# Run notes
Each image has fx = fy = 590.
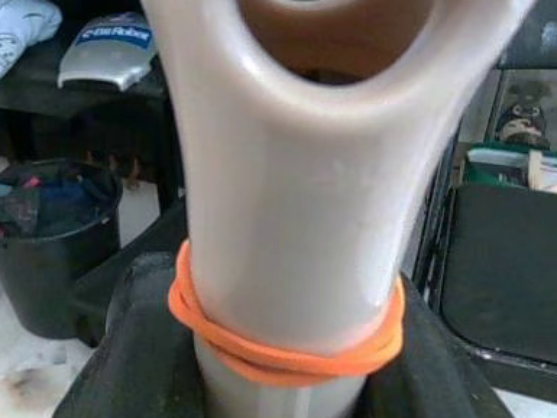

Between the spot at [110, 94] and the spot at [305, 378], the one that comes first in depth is the spot at [305, 378].
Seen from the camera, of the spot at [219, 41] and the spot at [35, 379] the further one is the spot at [35, 379].
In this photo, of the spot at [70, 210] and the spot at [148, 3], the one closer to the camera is the spot at [148, 3].
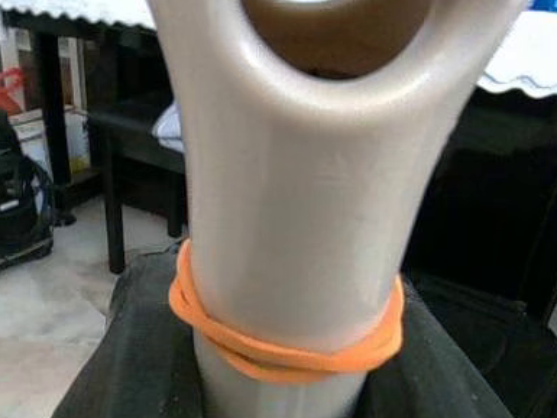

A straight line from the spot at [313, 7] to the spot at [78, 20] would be 54.2 inches long.
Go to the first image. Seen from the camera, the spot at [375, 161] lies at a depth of 3.0 inches.
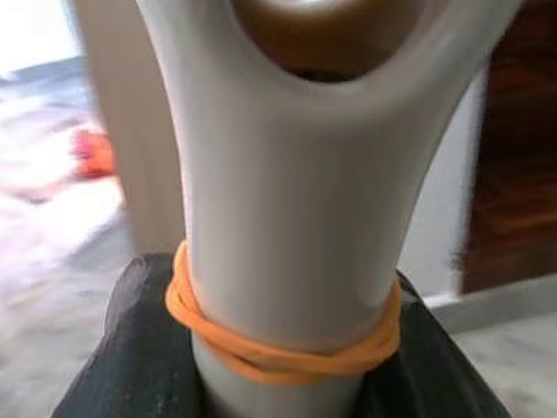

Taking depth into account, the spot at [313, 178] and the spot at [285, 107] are 0.3 inches apart.
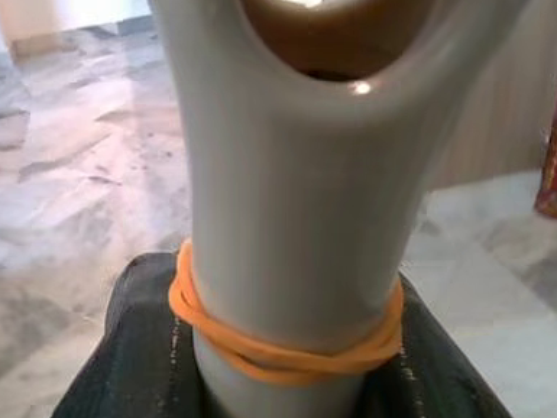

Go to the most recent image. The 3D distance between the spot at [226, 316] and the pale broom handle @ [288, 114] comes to 0.8 inches.
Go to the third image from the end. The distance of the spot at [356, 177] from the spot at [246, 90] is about 0.5 inches.
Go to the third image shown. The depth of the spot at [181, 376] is 2.5 inches.
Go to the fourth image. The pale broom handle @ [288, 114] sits 2.1 inches from the camera.
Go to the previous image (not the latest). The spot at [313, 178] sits 2.3 inches from the camera.
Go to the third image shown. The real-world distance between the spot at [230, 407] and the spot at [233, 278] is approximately 0.7 inches.
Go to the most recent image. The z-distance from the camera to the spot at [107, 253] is 54.0 inches.
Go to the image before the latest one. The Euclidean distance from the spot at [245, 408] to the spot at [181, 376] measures 0.3 inches.
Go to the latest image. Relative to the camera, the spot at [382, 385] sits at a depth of 2.7 inches.
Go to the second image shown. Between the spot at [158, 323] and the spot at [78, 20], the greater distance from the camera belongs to the spot at [78, 20].
